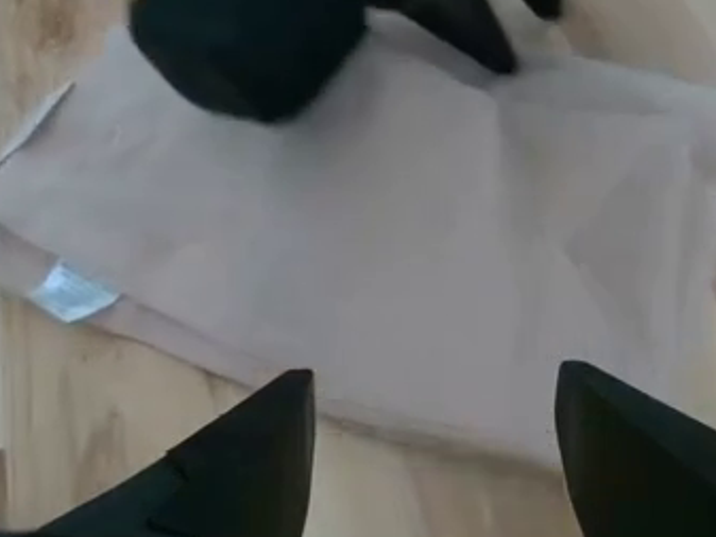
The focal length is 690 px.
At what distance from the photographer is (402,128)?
0.247 metres

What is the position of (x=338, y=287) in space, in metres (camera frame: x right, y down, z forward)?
(-0.006, 0.006, 0.225)

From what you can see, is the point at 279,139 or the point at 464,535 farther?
the point at 279,139

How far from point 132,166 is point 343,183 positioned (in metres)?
0.083

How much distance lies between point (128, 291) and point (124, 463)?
59 mm

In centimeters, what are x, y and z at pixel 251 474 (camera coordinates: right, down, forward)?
(-1.1, 2.1, 6.9)

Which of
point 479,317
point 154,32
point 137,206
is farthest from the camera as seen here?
point 137,206

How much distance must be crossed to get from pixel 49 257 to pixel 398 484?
15.0cm

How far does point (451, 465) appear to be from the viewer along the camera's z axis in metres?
0.194

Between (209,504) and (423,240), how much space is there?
170 mm

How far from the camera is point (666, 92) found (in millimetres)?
233

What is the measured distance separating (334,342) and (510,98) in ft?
0.353

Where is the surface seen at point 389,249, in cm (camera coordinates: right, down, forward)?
(1.1, -0.6, 22.7)

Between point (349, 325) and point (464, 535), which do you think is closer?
point (464, 535)

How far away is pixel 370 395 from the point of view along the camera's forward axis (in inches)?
8.15

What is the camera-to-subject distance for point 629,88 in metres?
0.237

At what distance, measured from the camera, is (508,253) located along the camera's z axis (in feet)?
0.717

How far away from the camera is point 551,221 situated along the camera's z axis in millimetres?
221

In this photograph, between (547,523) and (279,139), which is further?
(279,139)

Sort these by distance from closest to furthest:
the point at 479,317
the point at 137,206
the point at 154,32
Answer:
the point at 154,32
the point at 479,317
the point at 137,206

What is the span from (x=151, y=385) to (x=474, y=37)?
0.155 meters

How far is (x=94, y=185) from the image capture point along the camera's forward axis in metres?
0.262

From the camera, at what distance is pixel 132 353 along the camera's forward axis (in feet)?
0.750
